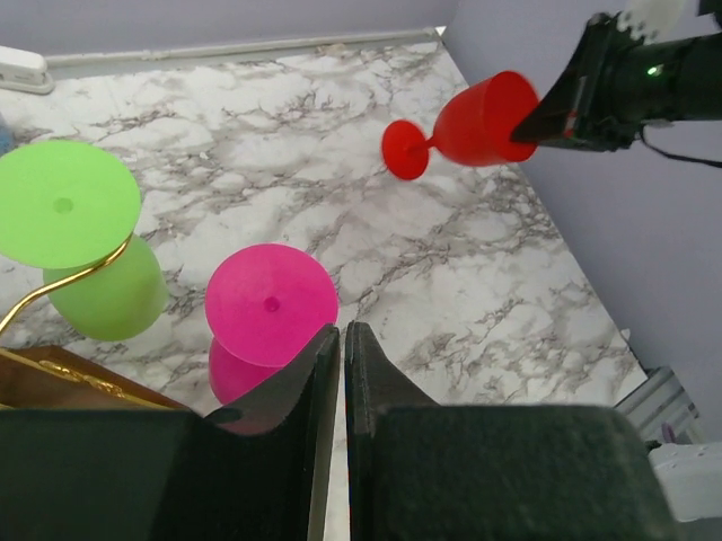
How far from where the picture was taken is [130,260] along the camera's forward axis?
1.006 ft

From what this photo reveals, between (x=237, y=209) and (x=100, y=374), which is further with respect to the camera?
(x=237, y=209)

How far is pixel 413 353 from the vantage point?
57.7 cm

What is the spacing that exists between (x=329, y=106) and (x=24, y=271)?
0.46 meters

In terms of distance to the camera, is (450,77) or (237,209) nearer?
(237,209)

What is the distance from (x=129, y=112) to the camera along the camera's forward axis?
0.56 metres

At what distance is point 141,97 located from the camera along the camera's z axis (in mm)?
572

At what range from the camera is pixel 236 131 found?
23.77 inches

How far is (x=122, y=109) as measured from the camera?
55.5 centimetres

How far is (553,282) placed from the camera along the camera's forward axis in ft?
2.34

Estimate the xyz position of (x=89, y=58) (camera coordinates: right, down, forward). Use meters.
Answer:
(-0.357, -0.283, 0.566)

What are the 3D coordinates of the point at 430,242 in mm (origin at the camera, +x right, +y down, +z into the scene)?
(96, -49, 653)

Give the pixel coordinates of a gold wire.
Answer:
[56, 285]

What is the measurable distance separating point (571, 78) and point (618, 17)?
5.0 centimetres

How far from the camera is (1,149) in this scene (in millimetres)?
472

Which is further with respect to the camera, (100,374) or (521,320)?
(521,320)

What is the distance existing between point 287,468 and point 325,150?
0.63m

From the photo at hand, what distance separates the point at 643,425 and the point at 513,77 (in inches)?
22.44
